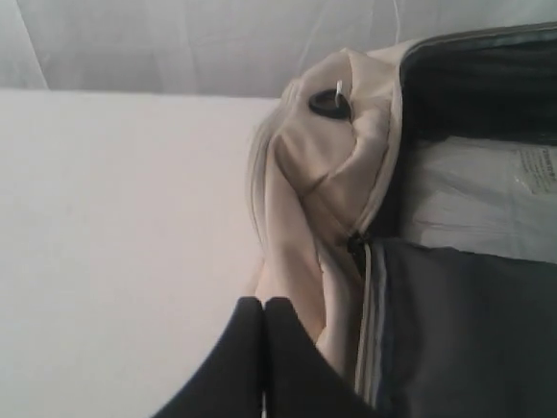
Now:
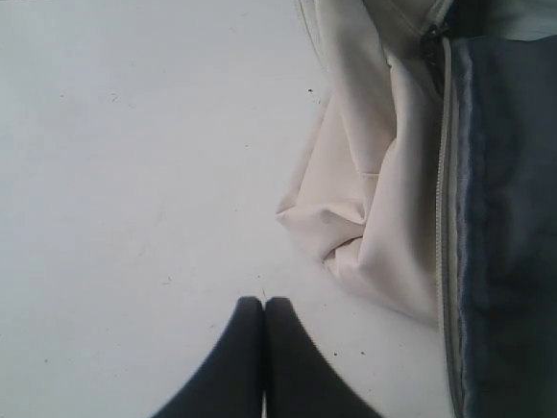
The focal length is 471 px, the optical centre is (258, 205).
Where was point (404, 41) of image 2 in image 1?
[335, 238]
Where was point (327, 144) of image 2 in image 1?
[271, 290]
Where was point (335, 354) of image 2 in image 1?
out of view
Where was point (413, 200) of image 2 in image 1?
hidden
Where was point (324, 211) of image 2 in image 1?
hidden
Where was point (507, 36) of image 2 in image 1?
[420, 208]
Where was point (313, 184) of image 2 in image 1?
hidden
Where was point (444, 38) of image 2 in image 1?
[366, 245]
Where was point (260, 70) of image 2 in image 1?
[215, 191]
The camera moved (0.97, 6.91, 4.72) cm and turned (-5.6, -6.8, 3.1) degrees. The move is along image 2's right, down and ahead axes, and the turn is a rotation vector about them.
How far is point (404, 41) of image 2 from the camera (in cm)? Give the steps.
Same point in image 1: (335, 238)
Lens distortion: small
Without the rotation = (335, 238) rotated by (5.6, 6.8, -3.1) degrees = (394, 186)
Disparity in y = 186 - 41 = 145 px
Pixels from centre = 186 - 205 = -19 px
Depth = (focal length * move down - pixels from centre * move ahead) / disparity = (471 * 6.91 - (-19) * 4.72) / 145 = (3254.61 - (-89.68)) / 145 = 3344.29 / 145 = 23.1 cm
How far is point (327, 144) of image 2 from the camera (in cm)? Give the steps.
Same point in image 1: (271, 290)
Lens distortion: small
Without the rotation = (271, 290) rotated by (5.6, 6.8, -3.1) degrees = (330, 241)
Disparity in y = 241 - 144 = 97 px
Pixels from centre = 241 - 205 = 36 px
Depth = (focal length * move down - pixels from centre * move ahead) / disparity = (471 * 6.91 - 36 * 4.72) / 97 = (3254.61 - 169.92) / 97 = 3084.69 / 97 = 31.8 cm
